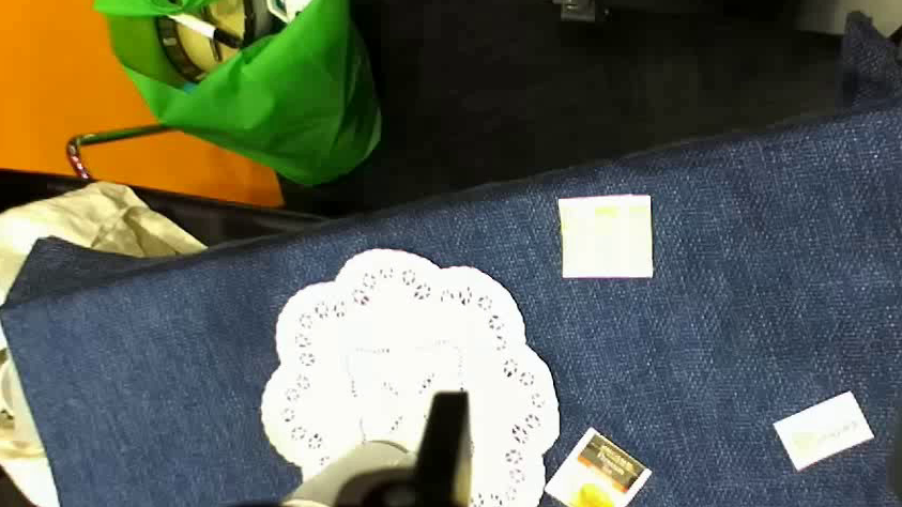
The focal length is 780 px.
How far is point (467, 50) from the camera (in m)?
1.326
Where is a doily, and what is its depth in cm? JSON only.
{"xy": [395, 333], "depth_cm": 60.4}
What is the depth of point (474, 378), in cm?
60.1
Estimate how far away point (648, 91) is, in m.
1.277
